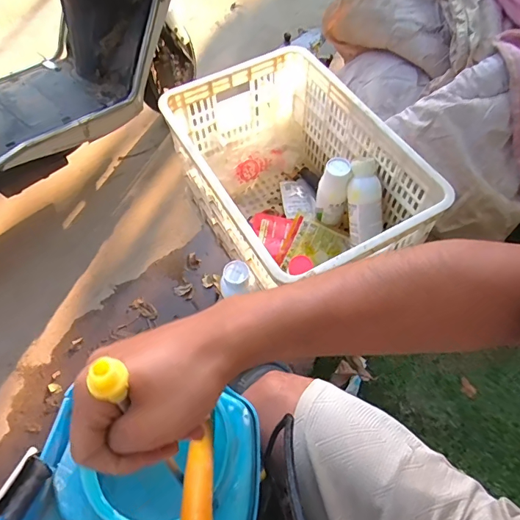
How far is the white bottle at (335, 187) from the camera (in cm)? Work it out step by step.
Opposite edges: (339, 157), (325, 225)
Actual size ≈ 15.5 cm
Size in pixels = √((339 − 325)² + (225 − 157)²) = 69 px
Focal length ≈ 420 px
Distance = focal length × actual size ÷ size in pixels = 420 × 15.5 ÷ 69 = 94.3 cm
